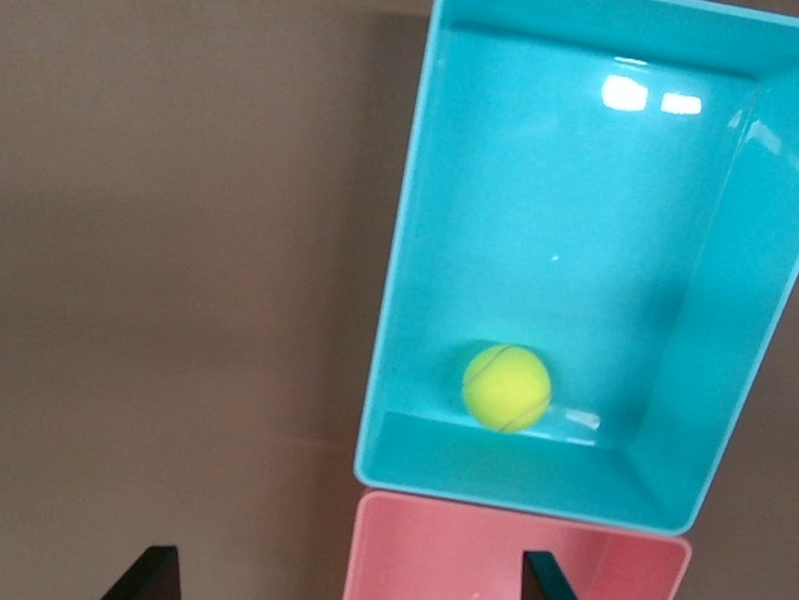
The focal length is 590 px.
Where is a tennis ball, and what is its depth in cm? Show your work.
Pixel: (505, 379)
Opposite edges: (463, 388), (551, 388)
Apparent span = 551 - 463 = 88 px
True span ≈ 6.4 cm
Depth = focal length · true span / apparent span = 590 · 6.4 / 88 = 42.9 cm
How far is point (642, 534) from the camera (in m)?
0.405
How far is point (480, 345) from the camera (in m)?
0.473
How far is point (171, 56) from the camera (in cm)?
40.5
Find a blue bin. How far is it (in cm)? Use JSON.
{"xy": [626, 159], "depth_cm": 41.9}
